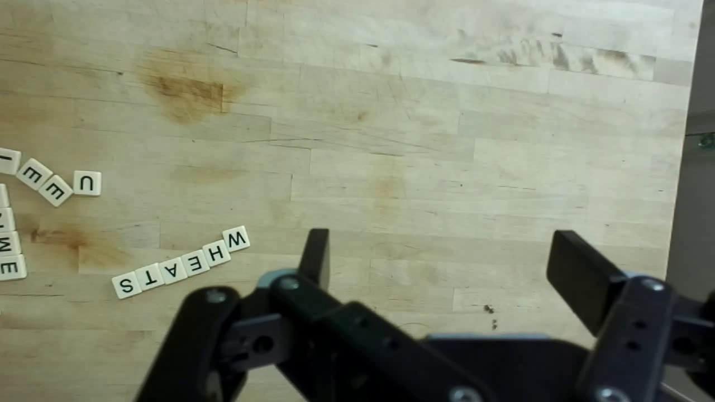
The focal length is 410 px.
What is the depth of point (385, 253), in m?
0.372
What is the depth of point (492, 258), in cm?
39.0
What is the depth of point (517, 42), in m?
0.378
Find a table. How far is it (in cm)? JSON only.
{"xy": [424, 184], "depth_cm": 37.3}
